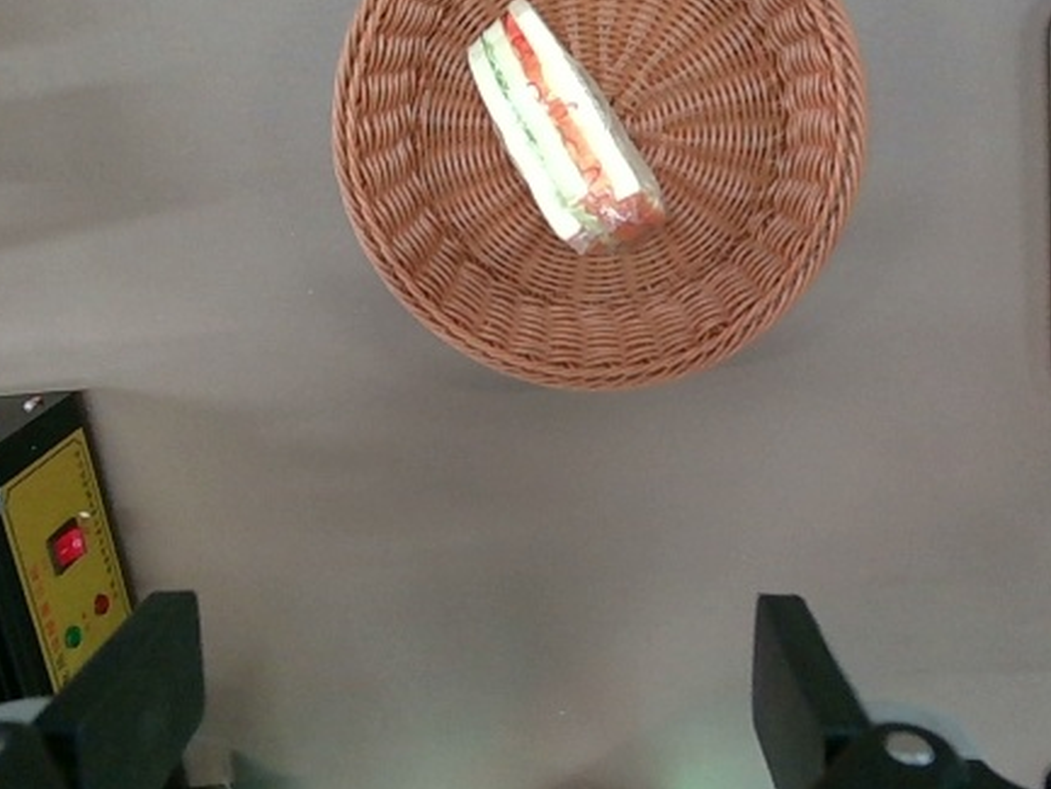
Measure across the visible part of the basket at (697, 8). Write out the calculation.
Real span ≈ 28.7 cm
Edges: (336, 118), (862, 118)
Span in pixels = 862 - 336 = 526 px
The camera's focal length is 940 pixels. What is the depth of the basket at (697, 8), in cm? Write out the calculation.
Depth = focal length · real span / span in pixels = 940 · 28.7 / 526 = 51.3 cm
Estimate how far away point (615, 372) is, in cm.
55.7
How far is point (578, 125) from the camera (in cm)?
46.9
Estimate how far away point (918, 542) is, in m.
0.634
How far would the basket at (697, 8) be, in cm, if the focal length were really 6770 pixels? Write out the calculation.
Depth = focal length · real span / span in pixels = 6770 · 28.7 / 526 = 369.4 cm
